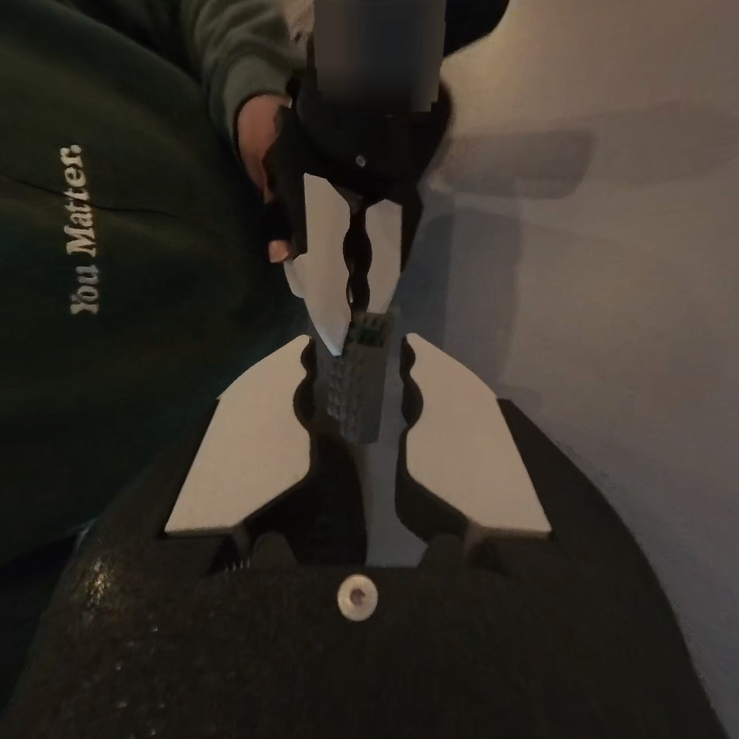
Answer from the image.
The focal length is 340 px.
(1) how far away is the surface at [562, 10] from the camera in this shot
Solution: Roughly 193 mm.
(2) how far away is the surface at [201, 669] from the camera in this shot
Solution: Roughly 43 mm.
(3) how far away is the surface at [120, 70] from the camera in this shot
Solution: Roughly 239 mm.
(4) how far away is the surface at [35, 236] from the camera in this shot
Solution: Roughly 198 mm.
(5) how far away is the surface at [6, 247] from the camera in this shot
Solution: Roughly 189 mm.
